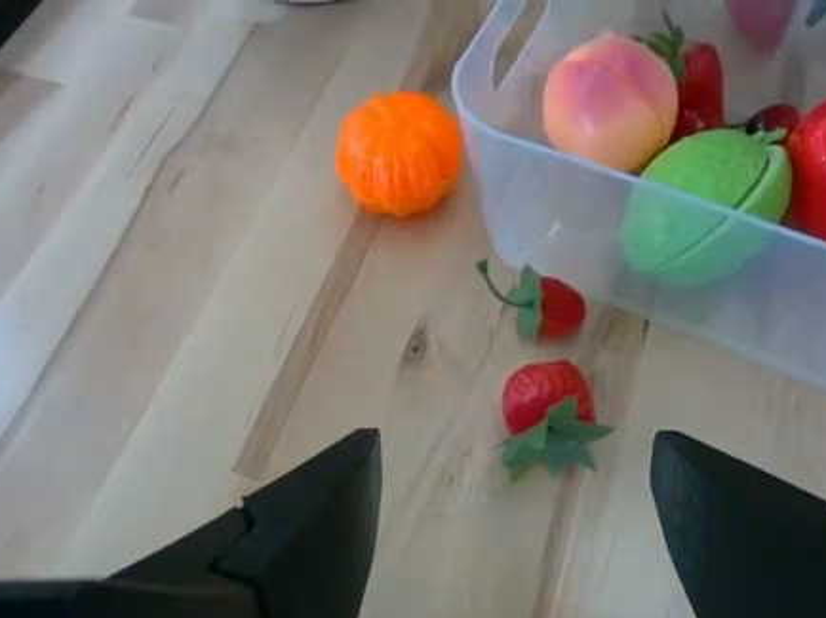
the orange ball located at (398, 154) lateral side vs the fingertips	Left.
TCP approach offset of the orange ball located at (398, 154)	0.157 meters.
